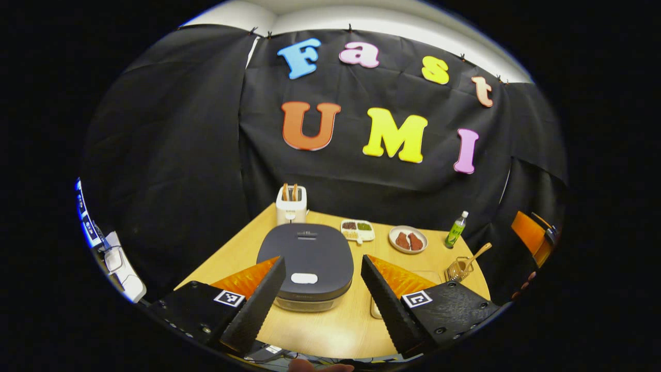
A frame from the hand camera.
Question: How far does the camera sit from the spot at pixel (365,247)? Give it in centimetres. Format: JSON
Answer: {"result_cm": 59.2}

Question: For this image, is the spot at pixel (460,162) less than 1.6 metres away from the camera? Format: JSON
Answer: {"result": true}

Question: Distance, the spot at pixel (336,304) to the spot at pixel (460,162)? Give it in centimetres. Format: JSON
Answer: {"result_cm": 92.5}

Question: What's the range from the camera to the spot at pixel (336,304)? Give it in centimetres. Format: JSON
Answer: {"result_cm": 31.1}

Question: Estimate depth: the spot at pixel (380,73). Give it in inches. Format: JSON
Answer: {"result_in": 25.4}

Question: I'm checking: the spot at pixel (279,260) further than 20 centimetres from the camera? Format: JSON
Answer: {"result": false}

